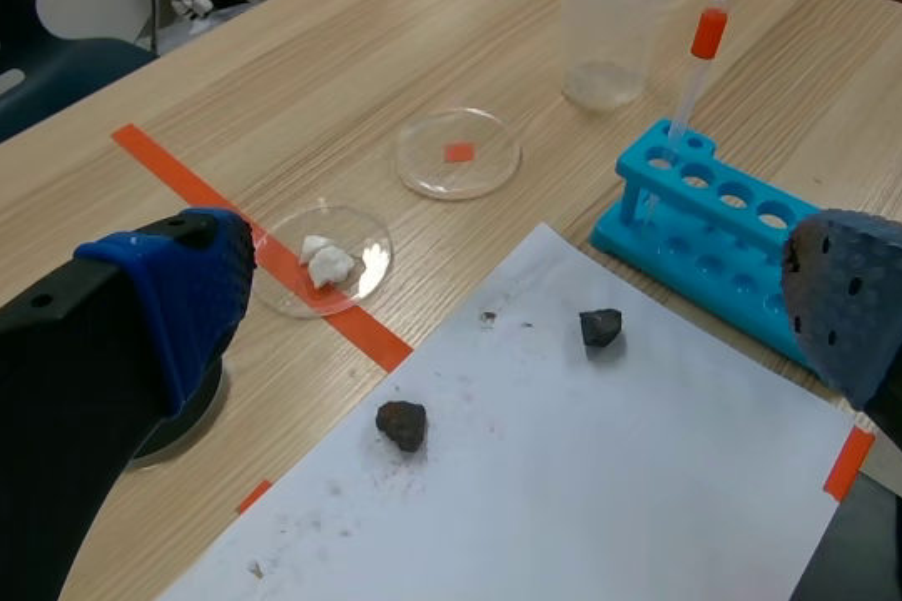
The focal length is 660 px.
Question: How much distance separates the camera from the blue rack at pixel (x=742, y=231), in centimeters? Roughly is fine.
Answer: 33

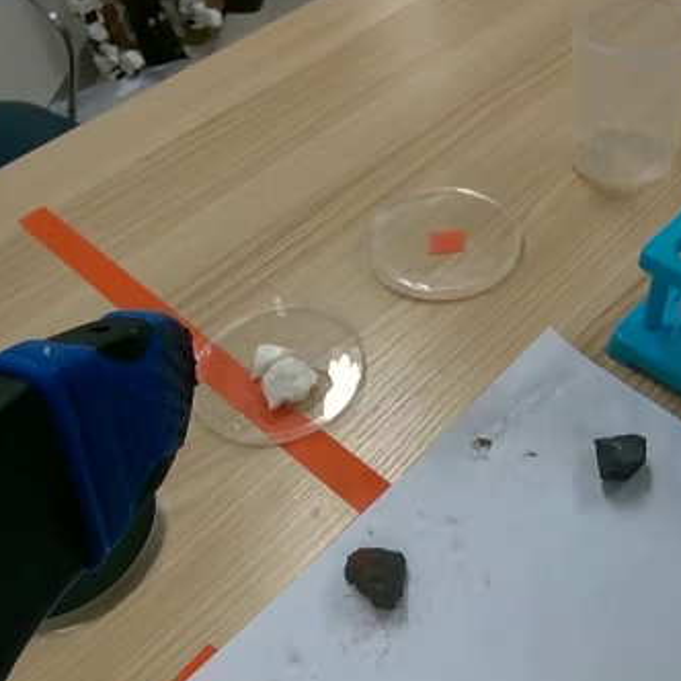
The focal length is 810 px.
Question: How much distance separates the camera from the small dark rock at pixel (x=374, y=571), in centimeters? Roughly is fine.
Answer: 33

